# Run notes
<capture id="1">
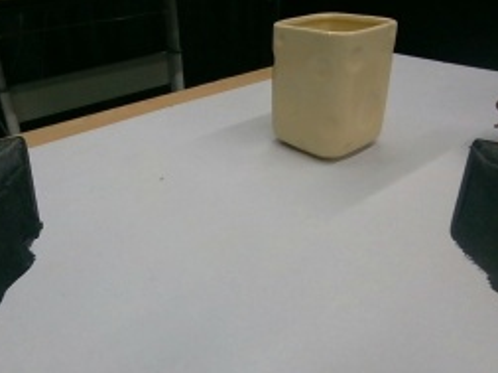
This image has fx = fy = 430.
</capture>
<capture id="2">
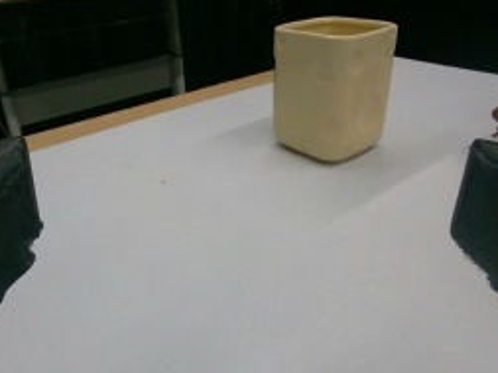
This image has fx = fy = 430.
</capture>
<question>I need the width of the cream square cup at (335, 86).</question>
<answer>9.8cm</answer>
